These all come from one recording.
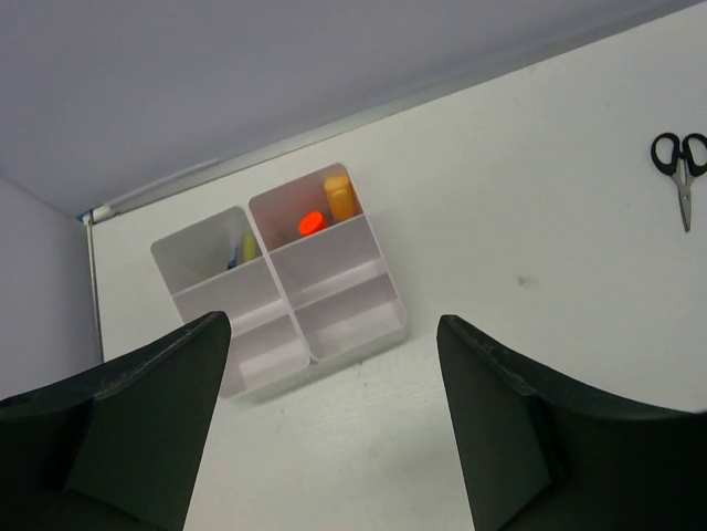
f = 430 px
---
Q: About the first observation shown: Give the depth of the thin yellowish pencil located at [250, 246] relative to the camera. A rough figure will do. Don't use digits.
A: forty-one centimetres
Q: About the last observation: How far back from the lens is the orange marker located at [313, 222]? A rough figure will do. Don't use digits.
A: forty-two centimetres
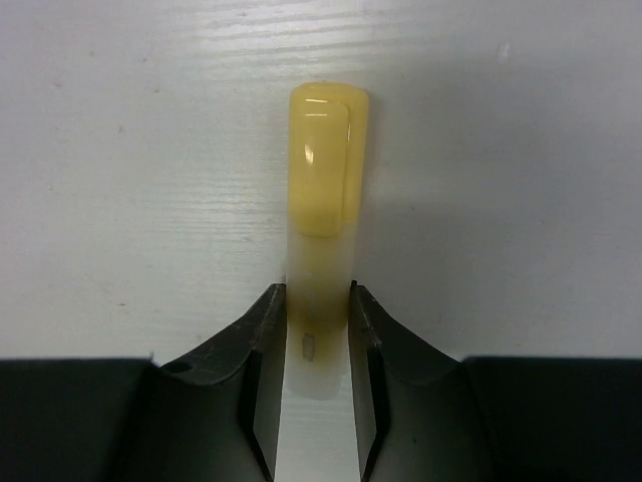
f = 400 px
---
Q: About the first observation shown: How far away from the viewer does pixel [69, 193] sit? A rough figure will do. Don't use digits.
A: fifty-five centimetres
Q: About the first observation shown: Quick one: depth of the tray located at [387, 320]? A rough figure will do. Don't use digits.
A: forty-six centimetres
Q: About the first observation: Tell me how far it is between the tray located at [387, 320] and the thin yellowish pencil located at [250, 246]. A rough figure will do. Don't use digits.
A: sixteen centimetres
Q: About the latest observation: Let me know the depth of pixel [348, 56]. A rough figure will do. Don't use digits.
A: twelve centimetres
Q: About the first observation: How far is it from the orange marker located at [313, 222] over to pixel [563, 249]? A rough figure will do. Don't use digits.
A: twenty-seven centimetres
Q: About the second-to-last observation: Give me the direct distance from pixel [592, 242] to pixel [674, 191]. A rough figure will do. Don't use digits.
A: eleven centimetres
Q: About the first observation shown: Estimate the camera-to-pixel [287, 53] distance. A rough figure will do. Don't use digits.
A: forty-six centimetres
